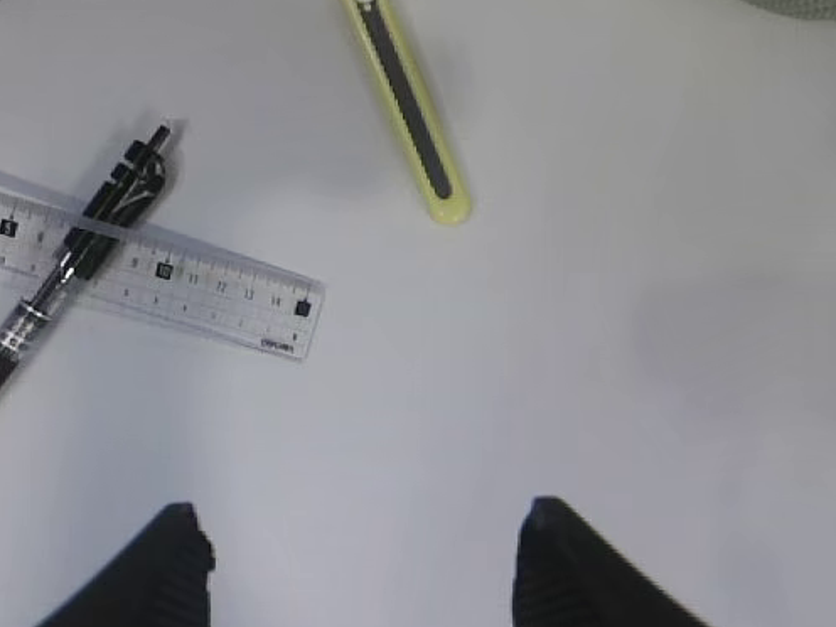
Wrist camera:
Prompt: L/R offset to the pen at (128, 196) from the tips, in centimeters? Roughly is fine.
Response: 7 centimeters left

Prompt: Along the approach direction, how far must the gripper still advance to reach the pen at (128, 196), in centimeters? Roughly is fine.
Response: roughly 18 centimeters

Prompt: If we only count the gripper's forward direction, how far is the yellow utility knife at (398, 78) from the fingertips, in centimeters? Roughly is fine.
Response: roughly 20 centimeters

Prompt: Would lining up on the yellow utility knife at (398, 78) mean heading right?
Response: yes

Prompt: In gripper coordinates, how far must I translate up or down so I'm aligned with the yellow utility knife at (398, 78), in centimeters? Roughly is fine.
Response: 4 centimeters up

